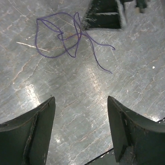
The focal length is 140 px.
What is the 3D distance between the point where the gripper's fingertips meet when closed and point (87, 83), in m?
0.18

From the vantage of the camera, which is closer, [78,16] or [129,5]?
[78,16]

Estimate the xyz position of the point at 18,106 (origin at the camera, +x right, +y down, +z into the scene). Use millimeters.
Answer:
(-141, 52, 294)

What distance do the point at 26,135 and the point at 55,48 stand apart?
254mm

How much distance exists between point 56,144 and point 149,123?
11.51 inches

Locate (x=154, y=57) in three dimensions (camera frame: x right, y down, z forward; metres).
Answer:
(0.194, -0.067, 0.360)

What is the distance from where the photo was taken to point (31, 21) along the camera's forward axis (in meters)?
0.29

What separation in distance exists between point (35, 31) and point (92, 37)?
0.13 m

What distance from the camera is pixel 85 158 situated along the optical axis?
1.116 feet

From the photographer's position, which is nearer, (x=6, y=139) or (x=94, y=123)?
(x=6, y=139)

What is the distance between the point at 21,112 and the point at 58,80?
10.8cm

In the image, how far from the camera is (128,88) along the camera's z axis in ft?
1.15

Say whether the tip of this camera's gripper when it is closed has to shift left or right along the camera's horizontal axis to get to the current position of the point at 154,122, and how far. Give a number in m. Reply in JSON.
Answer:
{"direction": "right", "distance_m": 0.045}

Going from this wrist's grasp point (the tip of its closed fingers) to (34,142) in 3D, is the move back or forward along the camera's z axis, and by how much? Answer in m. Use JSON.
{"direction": "back", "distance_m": 0.066}

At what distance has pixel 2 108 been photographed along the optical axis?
287 millimetres

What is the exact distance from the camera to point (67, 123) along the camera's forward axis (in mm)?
322

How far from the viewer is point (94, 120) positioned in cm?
33.6

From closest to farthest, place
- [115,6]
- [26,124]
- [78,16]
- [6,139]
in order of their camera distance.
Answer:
[6,139] → [26,124] → [115,6] → [78,16]

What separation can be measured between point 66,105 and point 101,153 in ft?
0.52

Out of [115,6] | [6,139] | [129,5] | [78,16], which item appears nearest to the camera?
[6,139]

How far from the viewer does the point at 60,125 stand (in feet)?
1.05

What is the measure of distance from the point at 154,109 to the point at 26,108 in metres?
0.33

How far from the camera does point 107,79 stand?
0.34 m

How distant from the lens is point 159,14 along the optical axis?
1.157 feet

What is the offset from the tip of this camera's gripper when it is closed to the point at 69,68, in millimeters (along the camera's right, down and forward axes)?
(-29, -51, 163)

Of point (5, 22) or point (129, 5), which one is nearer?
point (5, 22)

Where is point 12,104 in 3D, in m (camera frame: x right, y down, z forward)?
(-0.151, 0.047, 0.291)
